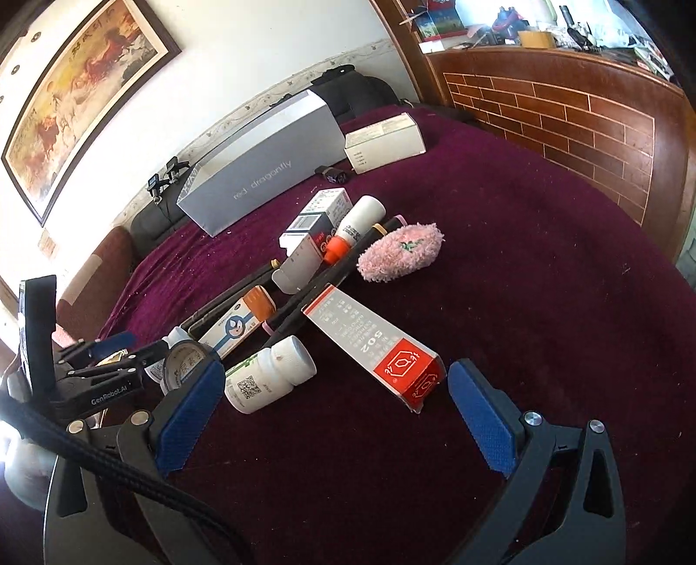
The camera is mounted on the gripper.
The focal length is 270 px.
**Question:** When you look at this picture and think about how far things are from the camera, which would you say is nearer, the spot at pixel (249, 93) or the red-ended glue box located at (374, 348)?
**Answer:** It looks like the red-ended glue box located at (374, 348) is nearer.

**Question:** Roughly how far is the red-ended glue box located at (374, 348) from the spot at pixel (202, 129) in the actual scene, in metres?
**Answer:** Roughly 1.729 m in a straight line.

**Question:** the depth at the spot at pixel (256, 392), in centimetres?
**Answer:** Its depth is about 15.0 cm.

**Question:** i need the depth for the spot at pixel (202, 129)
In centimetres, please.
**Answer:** 129.0 cm, roughly.

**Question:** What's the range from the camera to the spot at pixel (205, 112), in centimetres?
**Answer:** It's 122.7 cm away.

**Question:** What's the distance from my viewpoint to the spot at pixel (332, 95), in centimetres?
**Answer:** The spot at pixel (332, 95) sits about 116.0 cm away.

